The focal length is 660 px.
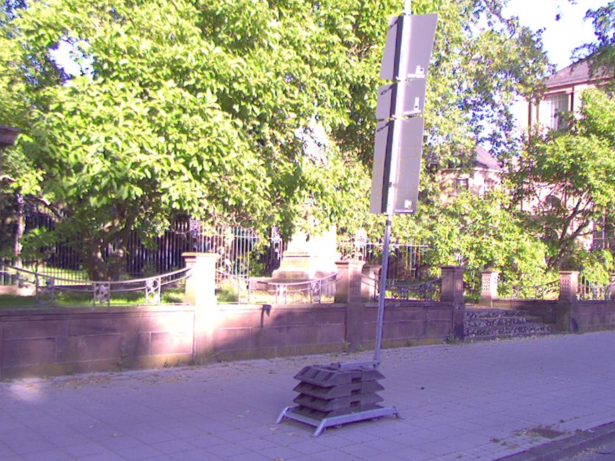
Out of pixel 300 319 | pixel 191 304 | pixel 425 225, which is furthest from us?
pixel 425 225

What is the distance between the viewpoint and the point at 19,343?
7.35m

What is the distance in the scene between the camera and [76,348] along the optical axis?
779 centimetres

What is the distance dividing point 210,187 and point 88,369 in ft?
8.68

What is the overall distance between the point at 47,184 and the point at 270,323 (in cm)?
386

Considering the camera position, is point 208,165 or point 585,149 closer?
point 208,165

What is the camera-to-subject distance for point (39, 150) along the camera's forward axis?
724 centimetres

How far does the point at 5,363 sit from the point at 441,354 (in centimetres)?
663

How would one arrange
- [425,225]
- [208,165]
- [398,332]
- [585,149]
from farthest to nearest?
[425,225]
[585,149]
[398,332]
[208,165]

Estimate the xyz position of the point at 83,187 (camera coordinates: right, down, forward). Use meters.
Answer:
(-2.55, -0.47, 7.50)

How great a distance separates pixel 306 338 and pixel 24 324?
14.4 feet

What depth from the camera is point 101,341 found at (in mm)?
7998

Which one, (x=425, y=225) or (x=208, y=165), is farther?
(x=425, y=225)

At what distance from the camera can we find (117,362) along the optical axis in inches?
321

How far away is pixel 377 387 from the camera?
7.68 metres

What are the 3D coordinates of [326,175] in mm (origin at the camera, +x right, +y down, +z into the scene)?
(277, -787, 9963)

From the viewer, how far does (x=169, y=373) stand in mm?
8019

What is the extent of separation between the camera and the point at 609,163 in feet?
61.5

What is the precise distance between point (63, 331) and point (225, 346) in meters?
2.37

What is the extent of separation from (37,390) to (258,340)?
3641mm

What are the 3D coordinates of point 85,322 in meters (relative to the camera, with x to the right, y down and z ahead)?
(-2.69, 1.07, 7.88)

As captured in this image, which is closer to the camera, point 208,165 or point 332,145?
point 208,165

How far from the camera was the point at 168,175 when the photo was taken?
724 cm
